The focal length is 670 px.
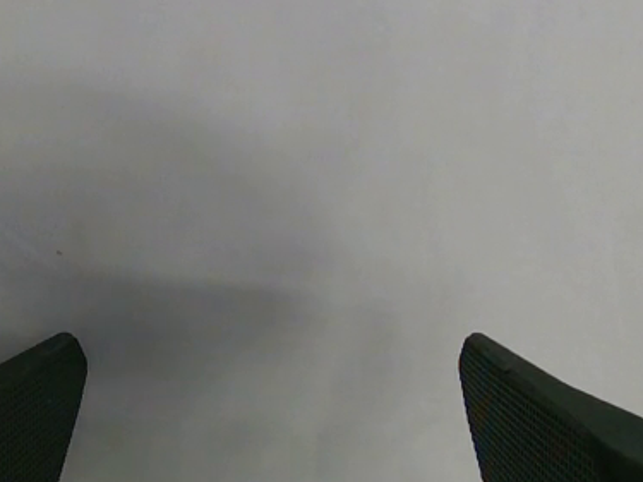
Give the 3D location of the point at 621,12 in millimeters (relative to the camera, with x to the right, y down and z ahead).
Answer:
(98, -74, 224)

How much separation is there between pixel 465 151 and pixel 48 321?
0.403 ft

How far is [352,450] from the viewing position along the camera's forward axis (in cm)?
19.0

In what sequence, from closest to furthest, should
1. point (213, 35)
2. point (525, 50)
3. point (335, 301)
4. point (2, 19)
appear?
point (2, 19), point (213, 35), point (335, 301), point (525, 50)

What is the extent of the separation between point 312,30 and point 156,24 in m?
0.040

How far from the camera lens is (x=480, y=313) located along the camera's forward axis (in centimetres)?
20.8

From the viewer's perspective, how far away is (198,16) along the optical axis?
6.10 inches

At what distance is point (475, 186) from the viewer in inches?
7.92

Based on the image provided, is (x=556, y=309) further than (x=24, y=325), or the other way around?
(x=556, y=309)

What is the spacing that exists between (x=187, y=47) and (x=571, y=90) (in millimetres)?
126

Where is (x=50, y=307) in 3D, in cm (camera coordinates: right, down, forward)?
(-6.0, 1.5, 14.5)

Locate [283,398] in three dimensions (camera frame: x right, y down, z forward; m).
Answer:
(-0.010, 0.042, 0.176)

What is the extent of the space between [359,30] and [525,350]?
0.377 ft

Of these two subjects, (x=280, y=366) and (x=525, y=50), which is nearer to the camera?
(x=280, y=366)

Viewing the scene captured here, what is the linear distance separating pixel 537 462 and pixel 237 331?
3.35 inches

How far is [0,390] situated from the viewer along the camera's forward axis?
10.8 cm

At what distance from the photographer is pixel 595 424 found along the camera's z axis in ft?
0.303

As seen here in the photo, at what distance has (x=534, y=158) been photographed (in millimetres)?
212

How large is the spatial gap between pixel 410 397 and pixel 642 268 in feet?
0.349

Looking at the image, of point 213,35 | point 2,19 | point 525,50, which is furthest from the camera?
point 525,50

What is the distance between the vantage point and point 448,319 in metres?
0.202

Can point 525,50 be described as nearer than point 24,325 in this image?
No

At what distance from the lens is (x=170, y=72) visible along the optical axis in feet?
0.502
